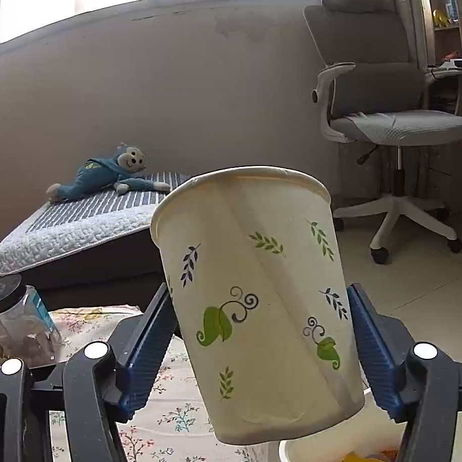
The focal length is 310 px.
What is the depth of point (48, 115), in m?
1.029
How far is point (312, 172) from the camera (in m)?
1.465
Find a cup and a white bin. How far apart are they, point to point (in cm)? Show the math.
Cup: at (247, 245), depth ≈ 8.7 cm
White bin: at (308, 458), depth ≈ 32.3 cm
Difference across the image ≈ 33.0 cm
Depth difference = 32.3 - 8.7 = 23.6 cm
Distance = √(difference across the image² + depth difference²) = √(33.0² + 23.6²) = 40.6 cm
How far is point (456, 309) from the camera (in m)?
0.769
